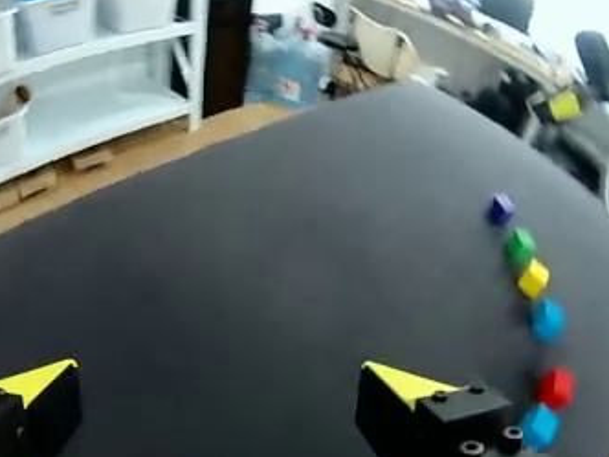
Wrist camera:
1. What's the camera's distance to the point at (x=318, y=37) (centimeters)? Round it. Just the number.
231
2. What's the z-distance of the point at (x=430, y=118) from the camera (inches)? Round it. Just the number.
30
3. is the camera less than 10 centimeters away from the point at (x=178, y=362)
no
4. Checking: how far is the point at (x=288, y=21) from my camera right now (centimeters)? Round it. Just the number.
240
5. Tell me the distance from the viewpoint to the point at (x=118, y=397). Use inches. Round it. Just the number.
10
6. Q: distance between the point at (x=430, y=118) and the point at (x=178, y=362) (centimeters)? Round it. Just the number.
68
